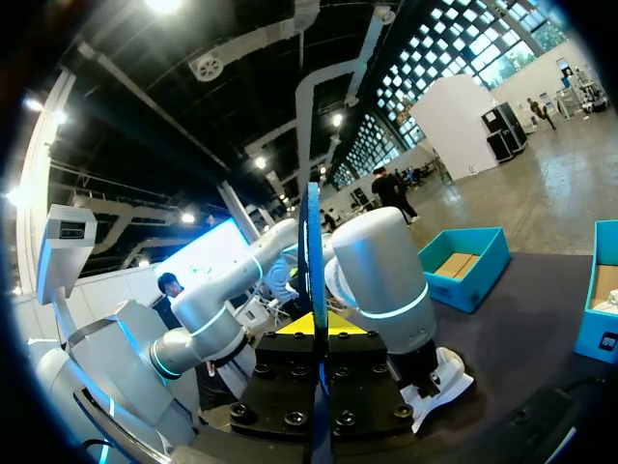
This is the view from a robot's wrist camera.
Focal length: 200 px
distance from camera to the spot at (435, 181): 6.19 m
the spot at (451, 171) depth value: 5.04 m
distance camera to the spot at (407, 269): 0.21 m
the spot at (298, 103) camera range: 4.82 m
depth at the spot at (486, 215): 2.34 m
